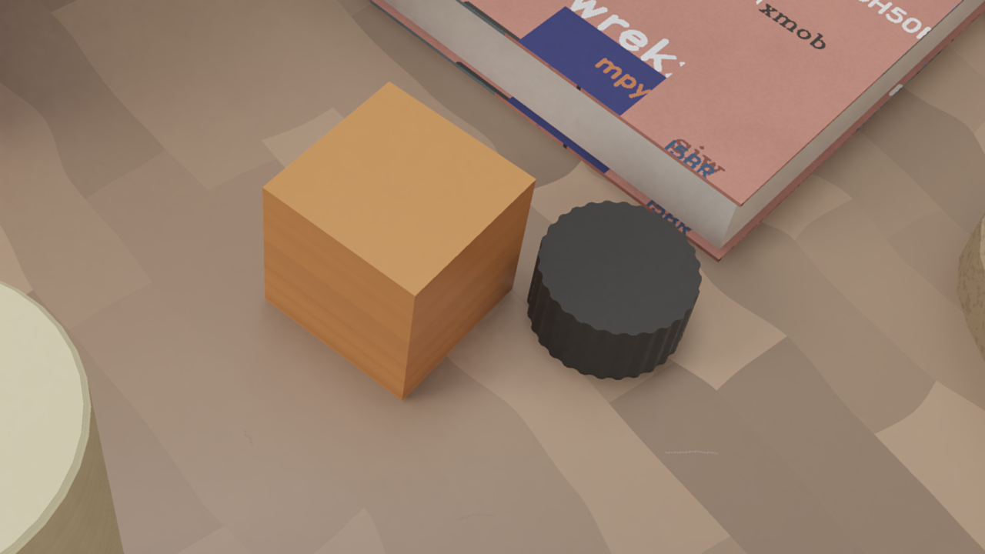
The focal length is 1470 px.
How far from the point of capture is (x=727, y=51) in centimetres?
30.4

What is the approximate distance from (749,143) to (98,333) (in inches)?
5.10

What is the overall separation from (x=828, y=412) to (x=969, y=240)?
0.051 metres

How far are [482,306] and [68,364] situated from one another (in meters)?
0.123

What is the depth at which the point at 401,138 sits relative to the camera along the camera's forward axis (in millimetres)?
261

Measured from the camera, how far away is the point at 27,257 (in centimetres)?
27.8

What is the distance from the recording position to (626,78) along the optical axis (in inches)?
11.66

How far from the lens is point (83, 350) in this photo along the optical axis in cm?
26.7

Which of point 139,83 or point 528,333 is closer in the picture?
point 528,333

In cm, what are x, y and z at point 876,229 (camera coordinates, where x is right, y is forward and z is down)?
(7.9, 30.5, -1.0)

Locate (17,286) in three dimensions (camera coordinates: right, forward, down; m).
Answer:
(-0.088, 0.274, 0.002)

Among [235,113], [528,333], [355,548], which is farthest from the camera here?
[235,113]

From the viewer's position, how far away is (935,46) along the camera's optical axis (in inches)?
13.30

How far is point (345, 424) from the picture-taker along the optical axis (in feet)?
0.868

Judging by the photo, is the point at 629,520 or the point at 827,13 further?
the point at 827,13

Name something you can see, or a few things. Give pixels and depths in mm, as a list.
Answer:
- cap [612,289]: 270 mm

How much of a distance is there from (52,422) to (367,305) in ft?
0.327

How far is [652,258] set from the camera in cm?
27.5
